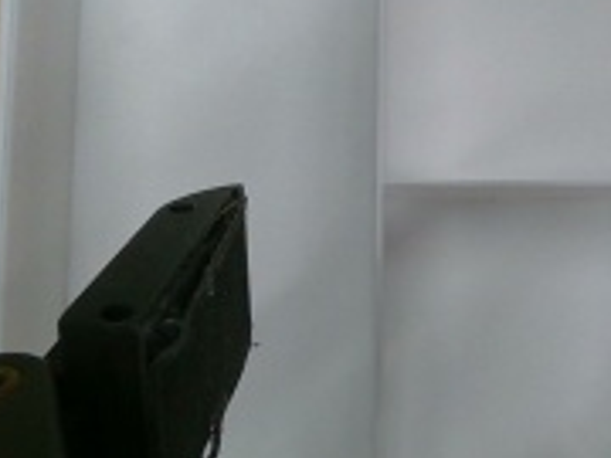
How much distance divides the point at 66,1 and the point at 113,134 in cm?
3.5

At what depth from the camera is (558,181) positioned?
16.9cm

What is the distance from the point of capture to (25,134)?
167mm

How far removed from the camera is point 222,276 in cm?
9.0

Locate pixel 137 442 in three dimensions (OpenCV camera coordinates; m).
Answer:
(-0.016, 0.020, 0.073)

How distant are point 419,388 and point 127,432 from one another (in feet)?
0.36

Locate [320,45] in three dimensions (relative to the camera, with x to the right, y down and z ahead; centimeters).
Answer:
(0.4, -4.5, 18.0)

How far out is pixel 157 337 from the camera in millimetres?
74

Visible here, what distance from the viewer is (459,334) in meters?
0.17

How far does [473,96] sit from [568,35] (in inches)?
1.11

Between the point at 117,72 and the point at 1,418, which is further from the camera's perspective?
the point at 117,72

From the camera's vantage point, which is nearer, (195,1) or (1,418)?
(1,418)

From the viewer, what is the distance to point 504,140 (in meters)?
0.17

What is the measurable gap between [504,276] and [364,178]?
1.61 inches

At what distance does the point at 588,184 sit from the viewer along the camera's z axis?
6.57 inches

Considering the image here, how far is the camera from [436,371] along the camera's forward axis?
17.2 centimetres

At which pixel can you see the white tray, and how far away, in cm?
[35,52], 17.5 cm
